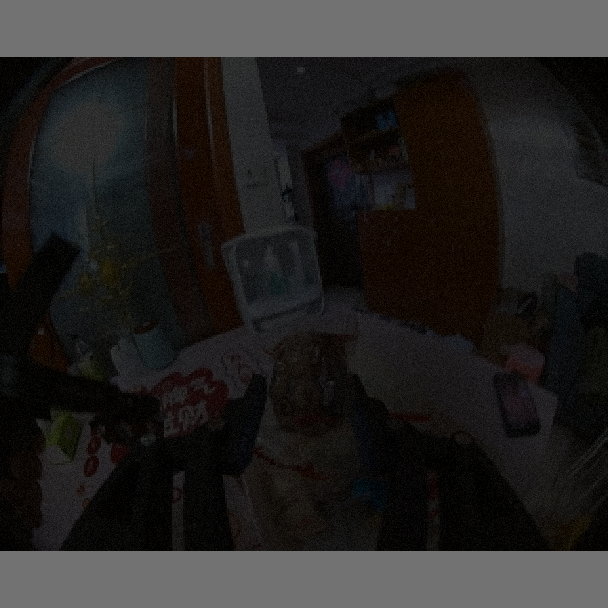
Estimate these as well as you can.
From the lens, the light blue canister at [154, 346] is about fifty-seven centimetres away.
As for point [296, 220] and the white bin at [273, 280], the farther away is point [296, 220].
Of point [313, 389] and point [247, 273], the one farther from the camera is point [247, 273].
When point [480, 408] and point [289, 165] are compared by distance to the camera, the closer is point [480, 408].
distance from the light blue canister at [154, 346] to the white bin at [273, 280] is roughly forty-one centimetres
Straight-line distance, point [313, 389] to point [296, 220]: three hundred sixty centimetres.
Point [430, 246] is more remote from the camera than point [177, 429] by one hundred twenty-two centimetres.
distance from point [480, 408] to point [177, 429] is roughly fifty-seven centimetres
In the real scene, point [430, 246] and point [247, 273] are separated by one hundred fifty-eight centimetres, point to point.
